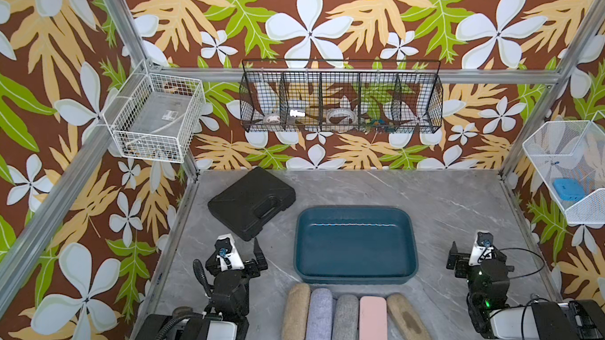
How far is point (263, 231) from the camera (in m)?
1.06
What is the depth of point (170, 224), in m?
1.12
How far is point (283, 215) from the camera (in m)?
1.11
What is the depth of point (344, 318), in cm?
81.9
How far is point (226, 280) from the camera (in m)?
0.69
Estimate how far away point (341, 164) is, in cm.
125.5
